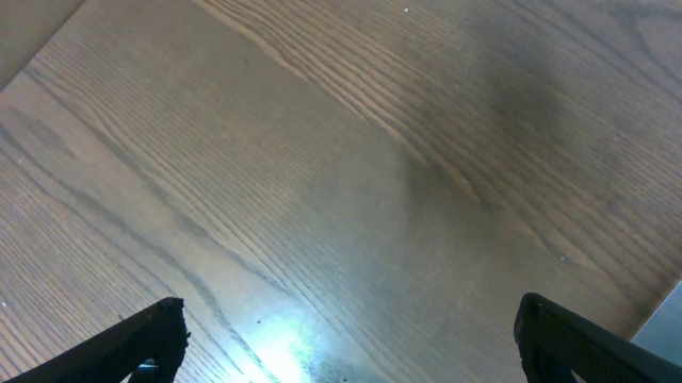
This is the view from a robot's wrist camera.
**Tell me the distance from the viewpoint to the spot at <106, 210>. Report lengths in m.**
I'd estimate 0.371 m.

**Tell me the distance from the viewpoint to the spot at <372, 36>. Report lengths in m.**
I'd estimate 0.378 m.

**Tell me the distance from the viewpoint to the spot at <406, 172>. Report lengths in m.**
I'd estimate 0.346 m.

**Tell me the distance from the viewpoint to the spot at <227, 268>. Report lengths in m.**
I'd estimate 0.346 m.

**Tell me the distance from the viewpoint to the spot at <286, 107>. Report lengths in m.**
I'd estimate 0.373 m.

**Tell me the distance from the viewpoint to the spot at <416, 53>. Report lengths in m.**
I'd estimate 0.369 m.

